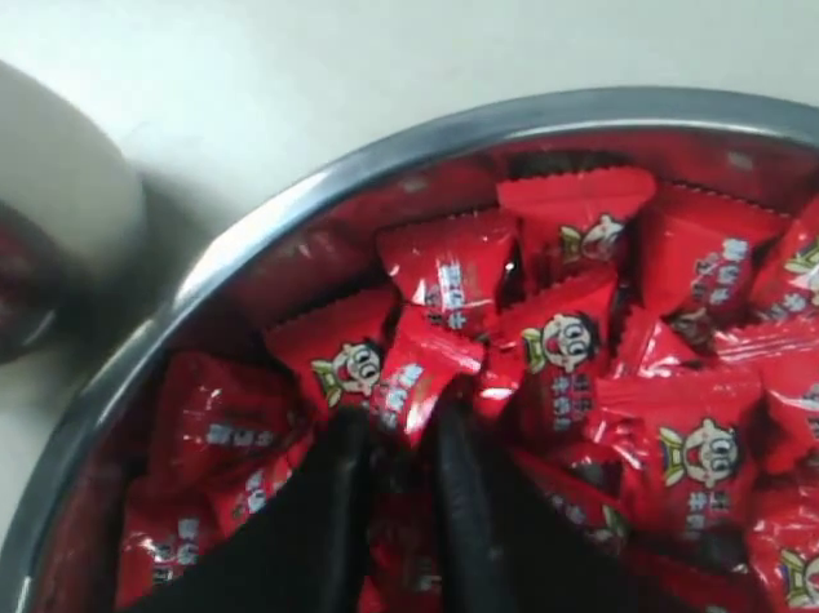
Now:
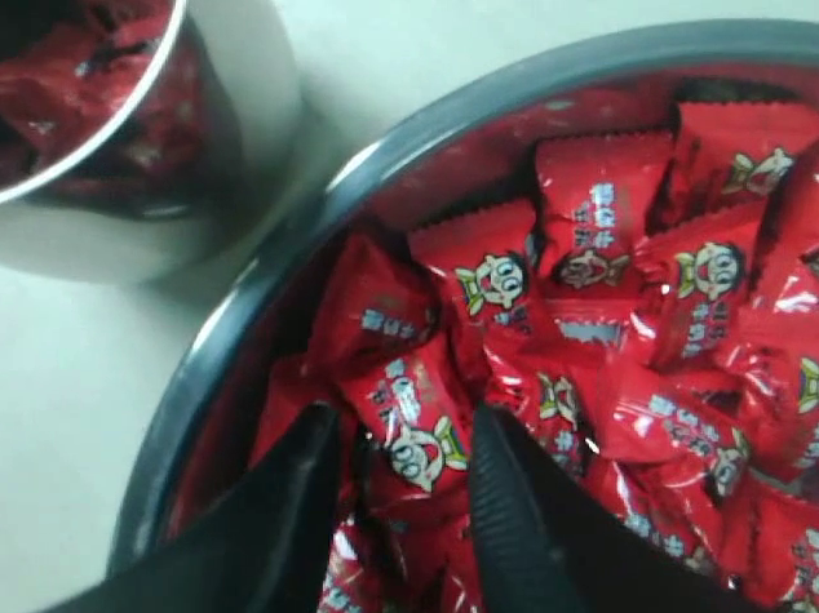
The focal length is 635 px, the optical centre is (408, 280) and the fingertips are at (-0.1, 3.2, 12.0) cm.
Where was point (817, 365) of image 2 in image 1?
[676, 434]
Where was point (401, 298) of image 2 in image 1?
[250, 406]
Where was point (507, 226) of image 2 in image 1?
[364, 313]
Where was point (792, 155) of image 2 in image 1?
[621, 220]
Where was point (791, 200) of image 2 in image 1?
[646, 259]
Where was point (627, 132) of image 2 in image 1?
[467, 212]
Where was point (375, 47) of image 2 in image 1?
[233, 148]
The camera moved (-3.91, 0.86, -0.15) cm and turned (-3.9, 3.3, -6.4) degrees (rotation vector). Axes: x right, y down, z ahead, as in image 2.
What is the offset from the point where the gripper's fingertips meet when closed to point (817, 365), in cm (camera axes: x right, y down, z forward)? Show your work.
Match in image 1: (676, 434)
Lens distortion: small
Without the rotation = (676, 434) rotated by (3.9, -3.3, 6.4) degrees = (615, 412)
Shift in x = 615 - 817 = -202 px
Pixels from centre = 615 - 408 = 207 px
Depth = (focal length * move right - pixels from centre * move ahead) / shift = (635 * (-3.91) - 207 * (-0.15)) / (-202) = (-2482.85 - (-31.05)) / (-202) = -2451.8 / (-202) = 12.1 cm
Right of the camera = (x - centre x) * depth / focal length = (817 - 408) * 12.1 / 635 = 7.8 cm
Down from the camera = (y - centre y) * depth / focal length = (365 - 280) * 12.1 / 635 = 1.6 cm
Offset = (right, down, depth) - fingertips = (7.8, 1.6, 12.1) - (-0.1, 3.2, 12.0) = (7.9, -1.6, 0.1) cm
Would the fingertips close on that exact spot? no
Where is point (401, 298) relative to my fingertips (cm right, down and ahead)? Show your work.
Match in image 1: (250, 406)
Lens distortion: small
Without the rotation = (250, 406) rotated by (3.9, -3.3, 6.4) degrees = (202, 343)
Shift in x = 202 - 401 = -199 px
Pixels from centre = 202 - 408 = -206 px
Depth = (focal length * move right - pixels from centre * move ahead) / shift = (635 * (-3.91) - (-206) * (-0.15)) / (-199) = (-2482.85 - 30.9) / (-199) = -2513.75 / (-199) = 12.6 cm
Right of the camera = (x - centre x) * depth / focal length = (401 - 408) * 12.6 / 635 = -0.1 cm
Down from the camera = (y - centre y) * depth / focal length = (298 - 280) * 12.6 / 635 = 0.4 cm
Offset = (right, down, depth) - fingertips = (-0.1, 0.4, 12.6) - (-0.1, 3.2, 12.0) = (0.0, -2.8, 0.6) cm
Would the fingertips close on that exact spot? no
